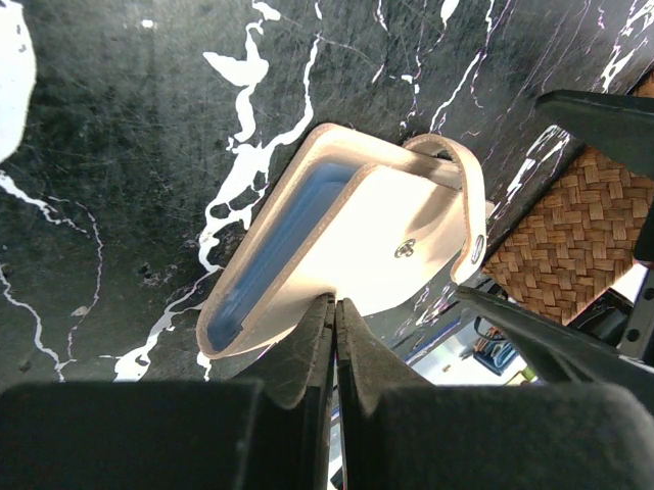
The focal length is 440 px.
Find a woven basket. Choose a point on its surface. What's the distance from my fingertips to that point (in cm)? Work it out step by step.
Where the fingertips would meet: pixel (332, 301), depth ≈ 14.9 cm
Woven basket: pixel (562, 257), depth ≈ 32.5 cm
Ahead = object depth - fingertip depth = 32.5 - 14.9 = 17.6 cm
Right of the fingertips ≈ 16.8 cm
Down from the fingertips ≈ -1.1 cm
Straight-line distance = sqrt(ahead^2 + right^2 + down^2) = sqrt(17.6^2 + 16.8^2 + (-1.1)^2) = 24.4 cm
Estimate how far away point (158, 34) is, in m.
0.066
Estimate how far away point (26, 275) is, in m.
0.082
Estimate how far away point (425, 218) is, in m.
0.146
